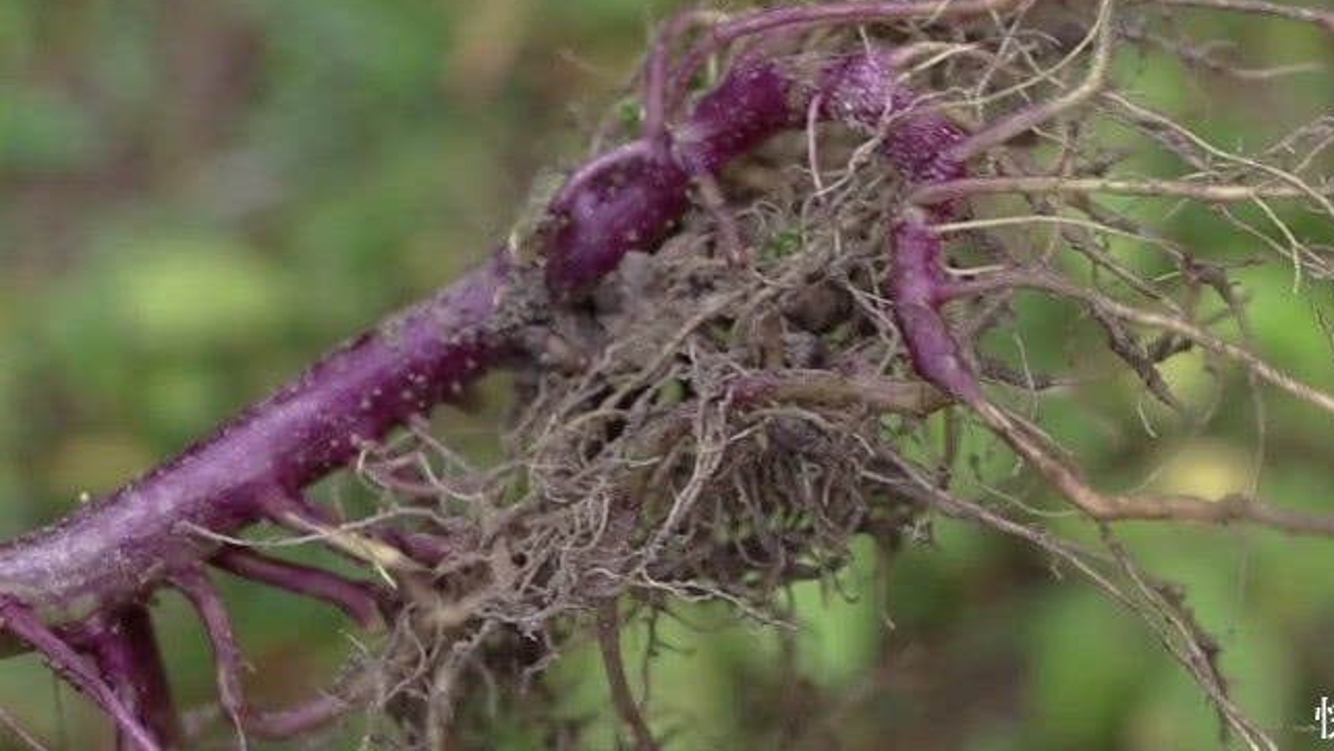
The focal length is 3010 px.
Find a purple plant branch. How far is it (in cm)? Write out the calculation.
Position in the image: (306, 583)
Edge pixels: (214, 554), (382, 608)
Span in pixels = sqrt((382 - 214)^2 + (608 - 554)^2) = 176 px
Physical span ≈ 2.0 cm
Depth = focal length * physical span / span in pixels = 3010 * 2.0 / 176 = 34.2 cm
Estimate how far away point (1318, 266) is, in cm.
31.8
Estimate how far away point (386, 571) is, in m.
0.336
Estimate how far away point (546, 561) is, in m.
0.325
